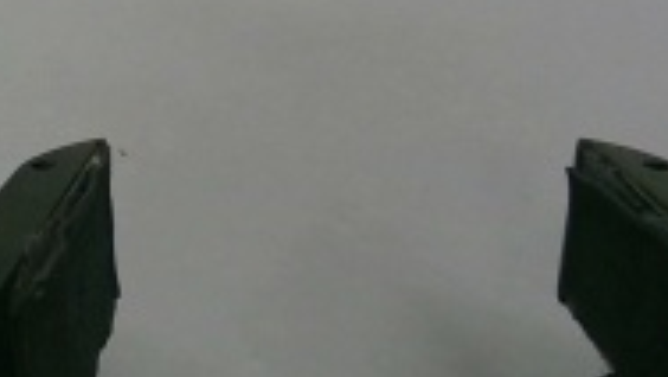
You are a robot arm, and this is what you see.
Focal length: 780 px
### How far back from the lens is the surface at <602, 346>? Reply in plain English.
Approximately 3.7 in.

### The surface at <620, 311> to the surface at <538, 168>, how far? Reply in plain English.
Best guess: 2.4 in.

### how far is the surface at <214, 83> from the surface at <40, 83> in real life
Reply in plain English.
Just about 1.4 in.

